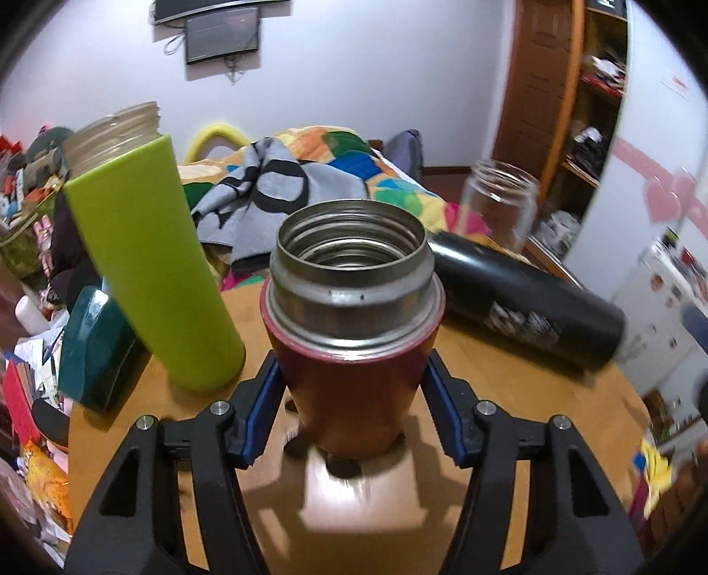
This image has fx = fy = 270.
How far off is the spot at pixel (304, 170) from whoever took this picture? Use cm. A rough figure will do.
50 centimeters.
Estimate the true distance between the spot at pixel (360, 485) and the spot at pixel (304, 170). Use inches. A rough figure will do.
20 inches.
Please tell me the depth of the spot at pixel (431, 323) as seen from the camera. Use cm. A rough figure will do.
7 centimeters.
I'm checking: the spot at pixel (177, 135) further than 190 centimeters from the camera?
No.
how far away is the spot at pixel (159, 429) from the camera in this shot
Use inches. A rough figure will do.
2 inches.
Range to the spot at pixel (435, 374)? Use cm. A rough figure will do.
9 centimeters.
